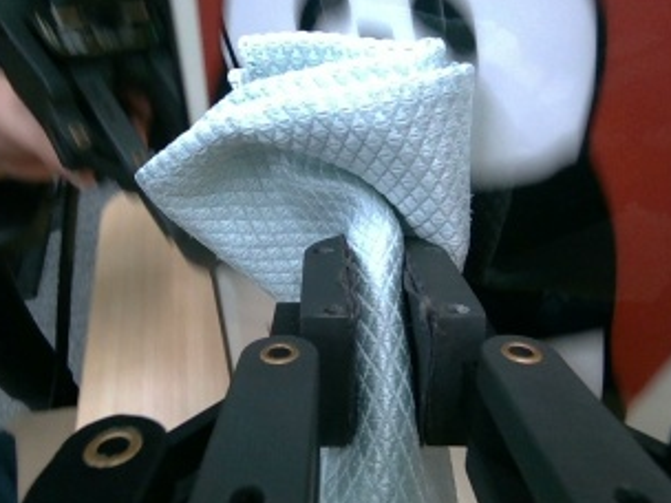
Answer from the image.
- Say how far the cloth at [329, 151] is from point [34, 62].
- 5.6 in.
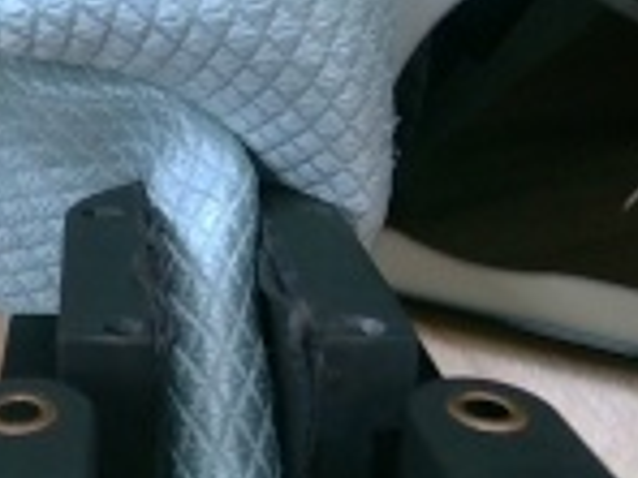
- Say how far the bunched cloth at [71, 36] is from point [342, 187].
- 1.2 in.
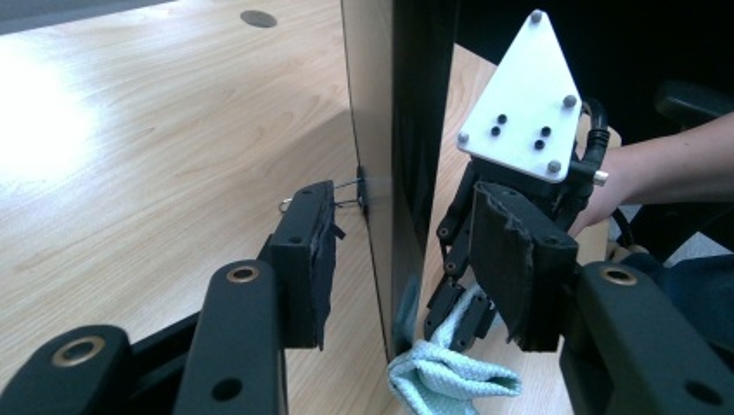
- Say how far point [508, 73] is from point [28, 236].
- 12.1 in.
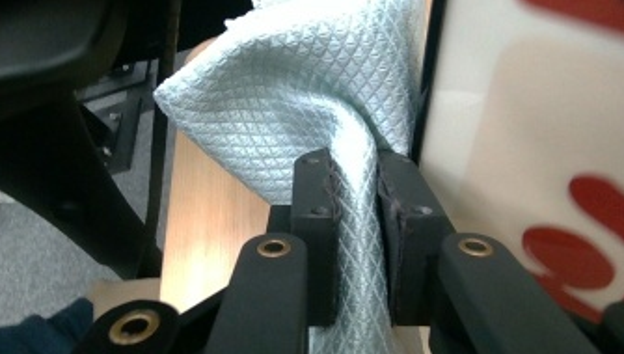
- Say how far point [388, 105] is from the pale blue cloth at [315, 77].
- 0.7 in.
